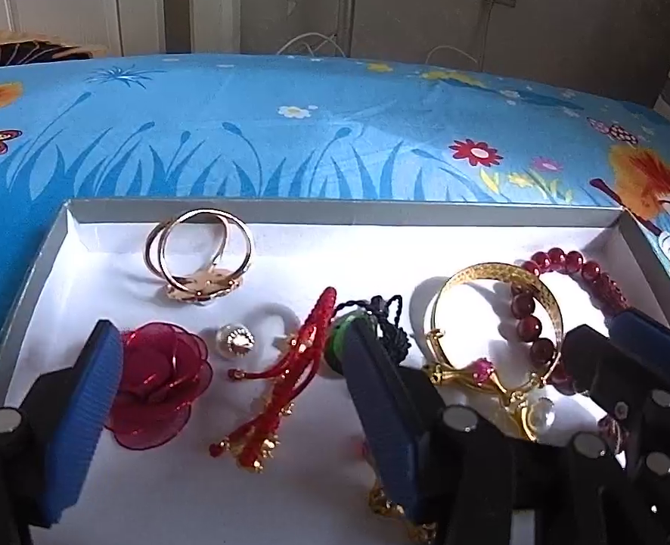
Which is farther from the spot the photo was taken from, the surface at column 106, row 200 or the surface at column 138, row 123? Tell me briefly.
Answer:
The surface at column 138, row 123 is further.
The surface at column 533, row 453 further away than the surface at column 62, row 271? Reply YES or NO.
Answer:
NO
Distance of the surface at column 62, row 271 relative to the surface at column 391, row 288? No need to be exact. Tell me briefly.
Answer:
Around 139 mm, point to point.
Of the surface at column 434, row 143 and the surface at column 391, row 288, which is a longer way from the camera? Tell me briefly.
Answer:
The surface at column 434, row 143 is deeper.
How far into the scene is the surface at column 48, row 246, counting from the camera? No need to be exact. Tell me briefly.
Answer:
158 mm, roughly.
